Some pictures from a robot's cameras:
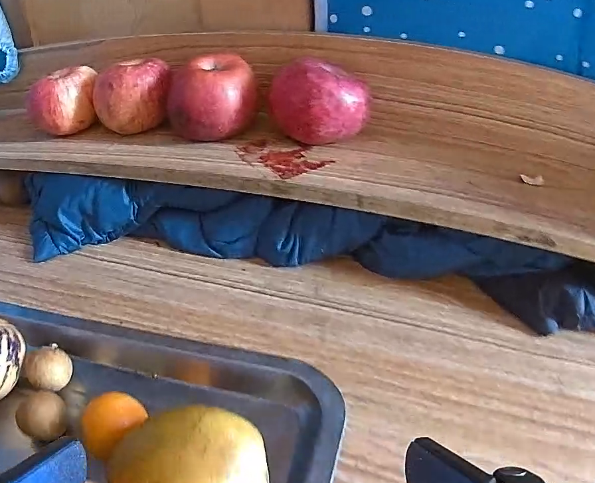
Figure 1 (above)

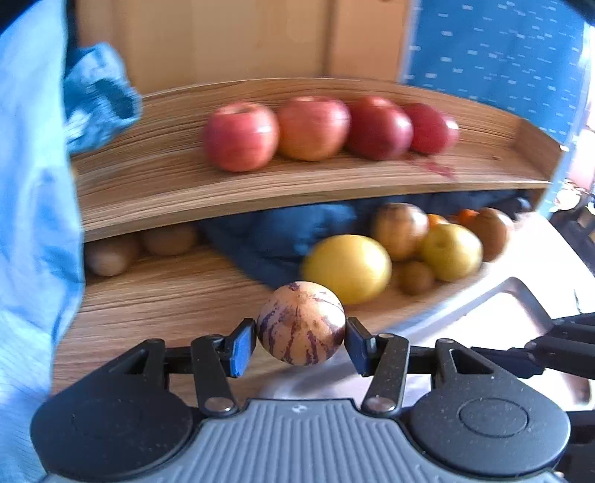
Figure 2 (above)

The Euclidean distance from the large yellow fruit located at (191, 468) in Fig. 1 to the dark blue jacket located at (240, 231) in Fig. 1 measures 199 mm.
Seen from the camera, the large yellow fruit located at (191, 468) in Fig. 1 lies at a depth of 165 mm.
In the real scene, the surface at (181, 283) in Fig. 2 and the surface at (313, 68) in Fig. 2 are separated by 261 mm, point to point.
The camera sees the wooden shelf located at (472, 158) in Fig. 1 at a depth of 329 mm.
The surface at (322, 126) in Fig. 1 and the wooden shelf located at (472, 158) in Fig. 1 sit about 106 mm from each other.
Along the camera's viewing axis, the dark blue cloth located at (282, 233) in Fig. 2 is 232 mm out.
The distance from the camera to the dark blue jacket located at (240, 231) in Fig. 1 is 343 mm.
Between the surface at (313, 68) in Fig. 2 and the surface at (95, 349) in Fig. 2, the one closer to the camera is the surface at (95, 349) in Fig. 2.
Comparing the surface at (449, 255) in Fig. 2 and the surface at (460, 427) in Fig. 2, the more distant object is the surface at (449, 255) in Fig. 2.
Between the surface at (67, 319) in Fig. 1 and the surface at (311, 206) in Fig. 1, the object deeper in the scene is the surface at (311, 206) in Fig. 1.
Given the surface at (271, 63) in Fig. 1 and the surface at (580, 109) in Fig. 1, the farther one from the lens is the surface at (271, 63) in Fig. 1.
